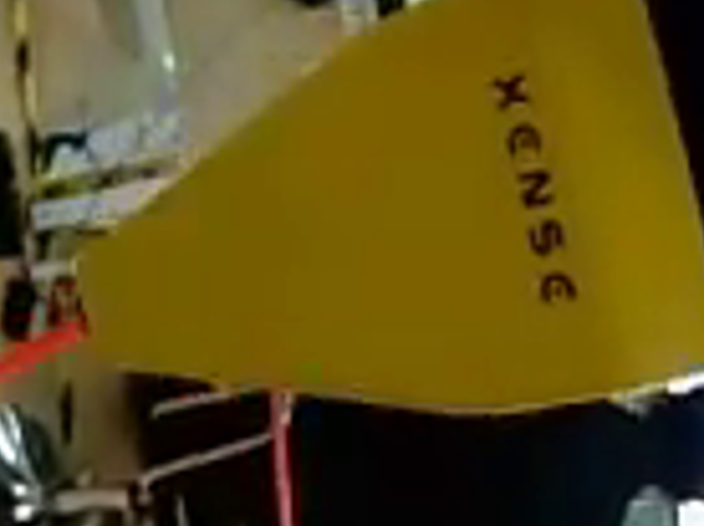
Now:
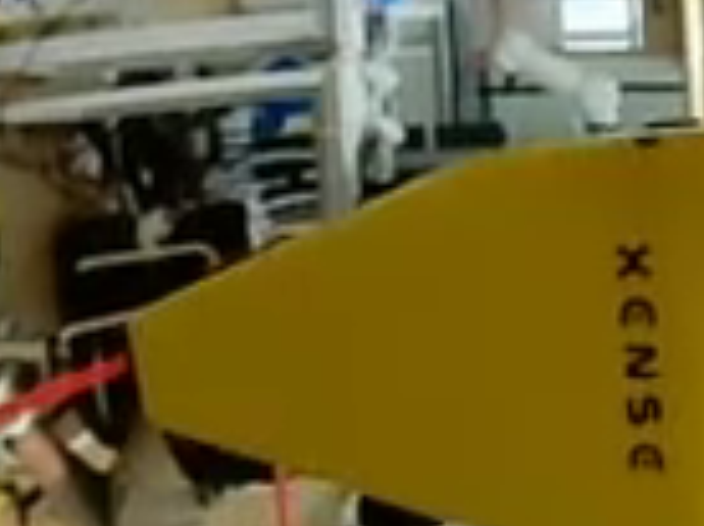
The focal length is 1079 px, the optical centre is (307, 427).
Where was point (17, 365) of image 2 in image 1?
[100, 513]
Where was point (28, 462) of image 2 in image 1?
out of view
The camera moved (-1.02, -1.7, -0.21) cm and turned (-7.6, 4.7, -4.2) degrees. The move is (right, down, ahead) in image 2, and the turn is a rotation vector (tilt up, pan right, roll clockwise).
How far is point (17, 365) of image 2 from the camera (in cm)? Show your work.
Match in image 1: (100, 513)
Lens distortion: too large to triangulate
Estimated depth ≈ 177.1 cm
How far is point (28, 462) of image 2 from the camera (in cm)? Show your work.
Match in image 1: out of view, so can't triangulate
Estimated depth ≈ 178.6 cm
